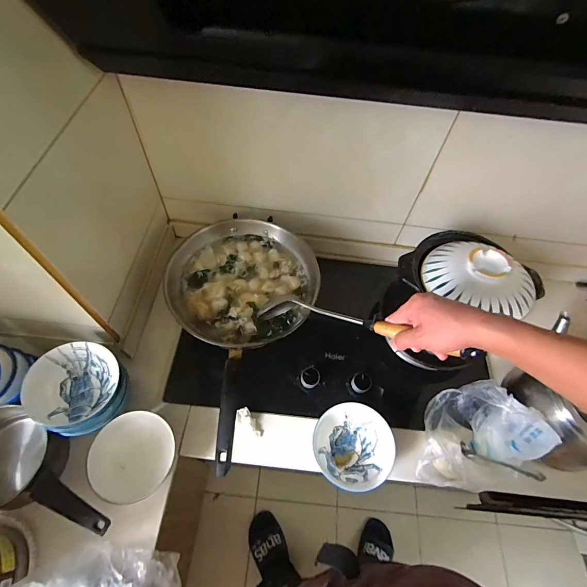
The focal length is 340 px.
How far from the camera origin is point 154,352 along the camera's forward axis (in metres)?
0.764

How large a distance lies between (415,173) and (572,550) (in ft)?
5.509

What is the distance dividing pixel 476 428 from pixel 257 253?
0.587 m

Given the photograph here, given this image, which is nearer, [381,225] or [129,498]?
[129,498]

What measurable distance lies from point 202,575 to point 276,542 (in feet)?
0.903

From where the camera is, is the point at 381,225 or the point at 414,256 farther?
the point at 381,225

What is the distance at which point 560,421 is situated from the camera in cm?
62.1

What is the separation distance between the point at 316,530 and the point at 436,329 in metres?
1.235

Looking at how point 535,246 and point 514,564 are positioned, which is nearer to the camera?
point 535,246

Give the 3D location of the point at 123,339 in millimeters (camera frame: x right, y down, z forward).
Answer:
(-366, 98, 731)

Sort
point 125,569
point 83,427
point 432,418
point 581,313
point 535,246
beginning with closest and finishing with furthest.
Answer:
point 125,569, point 83,427, point 432,418, point 535,246, point 581,313

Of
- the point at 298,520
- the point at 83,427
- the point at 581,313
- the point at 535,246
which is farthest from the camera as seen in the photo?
the point at 298,520

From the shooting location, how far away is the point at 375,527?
132.2cm

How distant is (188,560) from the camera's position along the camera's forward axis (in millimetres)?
1184

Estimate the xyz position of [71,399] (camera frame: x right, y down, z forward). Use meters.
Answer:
(-0.422, 0.202, 0.647)

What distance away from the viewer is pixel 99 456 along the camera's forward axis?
1.969ft

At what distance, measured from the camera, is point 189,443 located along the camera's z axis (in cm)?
68.3

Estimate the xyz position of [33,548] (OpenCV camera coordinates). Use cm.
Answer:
(-44.5, 43.6, 58.0)

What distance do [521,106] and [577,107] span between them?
8.0 centimetres

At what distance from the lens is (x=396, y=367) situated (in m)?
0.819

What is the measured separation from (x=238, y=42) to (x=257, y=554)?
4.849 ft

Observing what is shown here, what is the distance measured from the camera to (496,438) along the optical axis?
2.157 feet

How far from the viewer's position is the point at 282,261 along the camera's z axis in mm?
786
